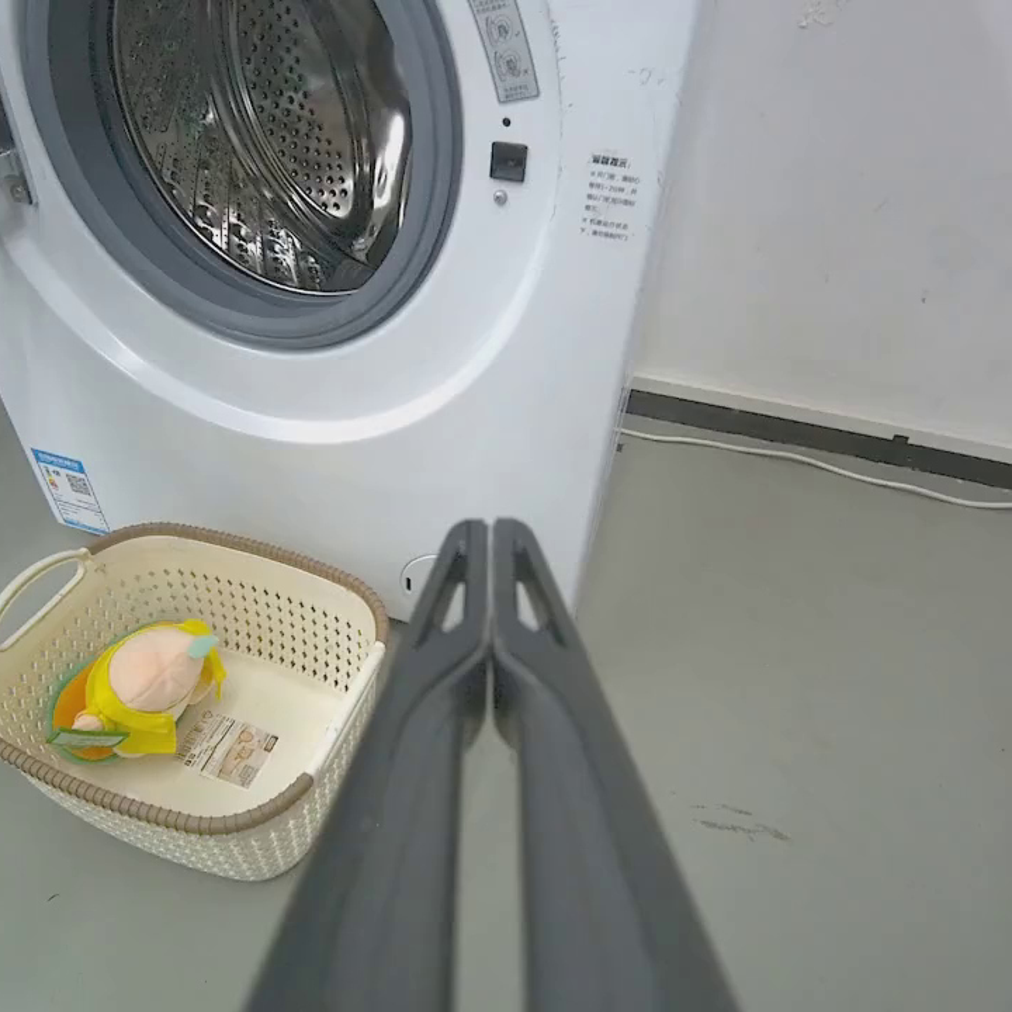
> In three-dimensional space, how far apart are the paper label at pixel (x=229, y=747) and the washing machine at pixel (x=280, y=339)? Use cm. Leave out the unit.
36.4
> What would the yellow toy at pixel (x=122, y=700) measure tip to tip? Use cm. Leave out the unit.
14.4
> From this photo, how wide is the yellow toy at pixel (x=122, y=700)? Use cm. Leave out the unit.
9.7
